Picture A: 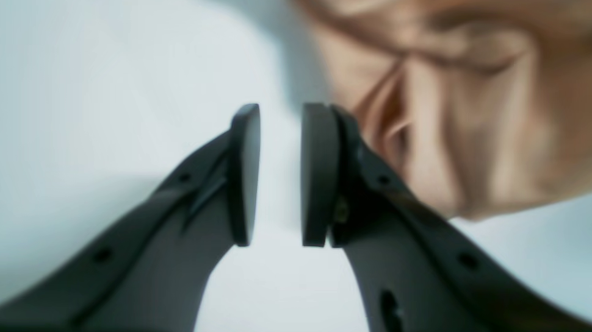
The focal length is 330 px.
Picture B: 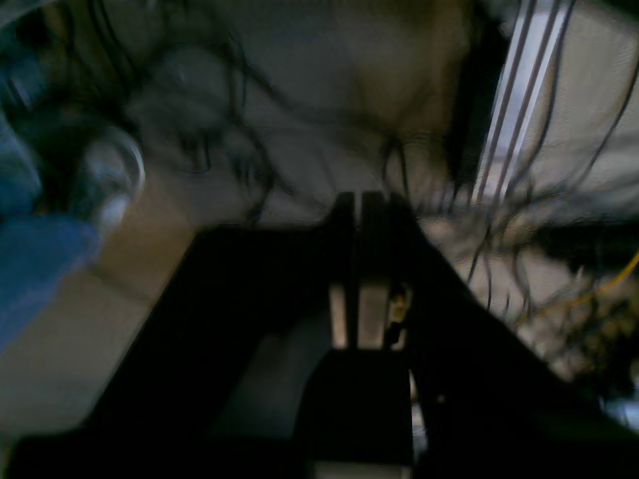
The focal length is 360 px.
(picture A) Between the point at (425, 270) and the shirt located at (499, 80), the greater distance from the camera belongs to the shirt located at (499, 80).
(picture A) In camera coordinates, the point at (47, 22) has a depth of 8.2 in.
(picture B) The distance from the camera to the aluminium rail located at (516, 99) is 20.3 in.
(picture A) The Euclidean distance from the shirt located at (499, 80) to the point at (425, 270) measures 5.4 in.
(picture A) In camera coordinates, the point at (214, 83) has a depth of 7.2 in.
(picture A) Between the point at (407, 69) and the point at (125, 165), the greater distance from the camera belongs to the point at (125, 165).
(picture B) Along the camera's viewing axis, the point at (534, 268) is 29.0 in out.
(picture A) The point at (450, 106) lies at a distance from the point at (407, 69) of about 1.1 in.
